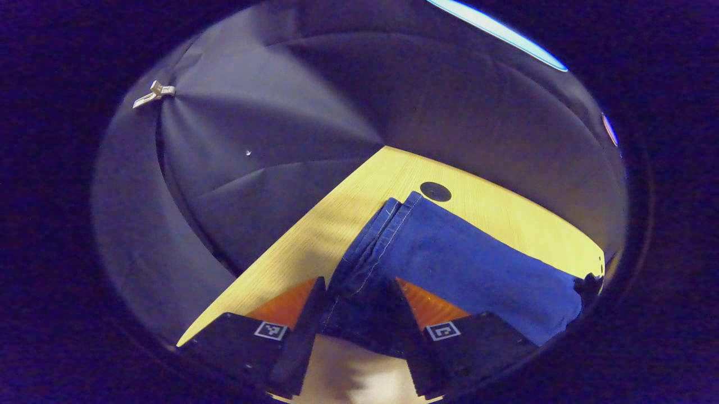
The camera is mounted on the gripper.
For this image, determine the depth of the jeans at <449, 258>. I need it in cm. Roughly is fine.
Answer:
16 centimeters
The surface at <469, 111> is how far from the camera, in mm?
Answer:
223 millimeters
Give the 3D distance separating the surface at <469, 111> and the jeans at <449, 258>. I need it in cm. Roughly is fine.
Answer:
27 centimeters
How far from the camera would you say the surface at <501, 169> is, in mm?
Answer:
280 millimeters
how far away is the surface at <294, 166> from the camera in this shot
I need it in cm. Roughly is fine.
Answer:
36 centimeters
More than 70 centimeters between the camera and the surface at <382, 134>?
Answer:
No
